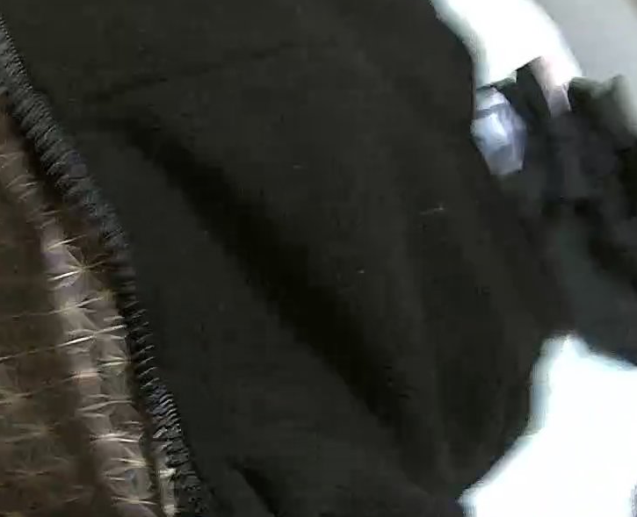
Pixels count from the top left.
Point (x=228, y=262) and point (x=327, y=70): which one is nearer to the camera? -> point (x=228, y=262)
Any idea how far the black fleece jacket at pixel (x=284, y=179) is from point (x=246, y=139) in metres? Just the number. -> 0.016
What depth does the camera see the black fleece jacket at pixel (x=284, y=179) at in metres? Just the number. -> 0.161
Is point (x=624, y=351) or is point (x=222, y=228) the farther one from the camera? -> point (x=624, y=351)
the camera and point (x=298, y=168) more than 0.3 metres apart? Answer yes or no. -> No.
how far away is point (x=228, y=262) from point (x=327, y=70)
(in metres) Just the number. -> 0.083
